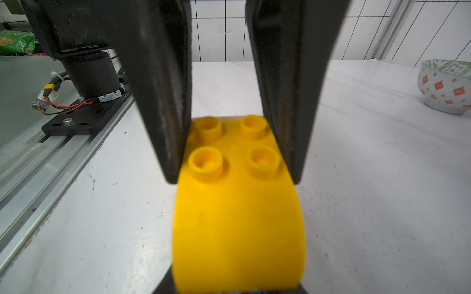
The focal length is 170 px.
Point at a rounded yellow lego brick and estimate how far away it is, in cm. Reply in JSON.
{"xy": [205, 159], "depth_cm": 6.0}
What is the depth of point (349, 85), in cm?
36.2
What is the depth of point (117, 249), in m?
0.120
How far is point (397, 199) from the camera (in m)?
0.153
